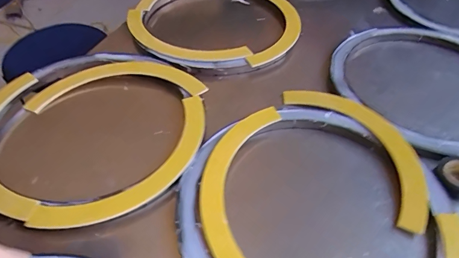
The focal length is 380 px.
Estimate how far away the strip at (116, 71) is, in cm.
61.6
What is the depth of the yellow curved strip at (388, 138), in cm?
54.2
